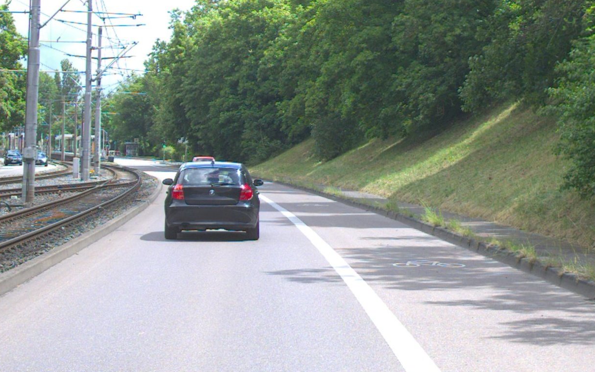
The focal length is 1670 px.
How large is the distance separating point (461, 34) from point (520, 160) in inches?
973

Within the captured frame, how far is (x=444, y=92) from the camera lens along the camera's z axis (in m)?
71.2

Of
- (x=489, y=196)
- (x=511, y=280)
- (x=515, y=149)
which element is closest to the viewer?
(x=511, y=280)

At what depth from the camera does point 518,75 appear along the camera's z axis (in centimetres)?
5160

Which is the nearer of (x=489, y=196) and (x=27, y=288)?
(x=27, y=288)

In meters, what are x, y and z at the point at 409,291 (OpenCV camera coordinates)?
(1.27, 1.18, 18.89)

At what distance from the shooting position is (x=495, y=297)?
721 inches

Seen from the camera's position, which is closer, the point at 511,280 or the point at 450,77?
the point at 511,280

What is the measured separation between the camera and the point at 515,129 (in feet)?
197

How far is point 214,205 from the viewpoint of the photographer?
1141 inches

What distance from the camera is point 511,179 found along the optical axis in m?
40.9

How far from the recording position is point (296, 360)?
41.3 ft

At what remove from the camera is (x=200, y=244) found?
92.5 feet

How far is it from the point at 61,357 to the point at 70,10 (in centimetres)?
4050

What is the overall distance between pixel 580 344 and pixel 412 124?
209ft

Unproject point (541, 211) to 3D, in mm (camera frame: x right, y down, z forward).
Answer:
(4757, 497, 32505)

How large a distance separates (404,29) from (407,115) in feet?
13.9

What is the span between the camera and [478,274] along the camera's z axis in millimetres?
21842

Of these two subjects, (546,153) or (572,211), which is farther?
(546,153)

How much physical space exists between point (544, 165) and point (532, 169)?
1.70ft

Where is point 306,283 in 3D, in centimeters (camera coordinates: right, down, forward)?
(11, 117, 2016)

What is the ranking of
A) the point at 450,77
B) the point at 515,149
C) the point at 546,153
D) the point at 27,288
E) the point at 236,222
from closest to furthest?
1. the point at 27,288
2. the point at 236,222
3. the point at 546,153
4. the point at 515,149
5. the point at 450,77

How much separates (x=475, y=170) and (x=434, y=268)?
90.1 ft
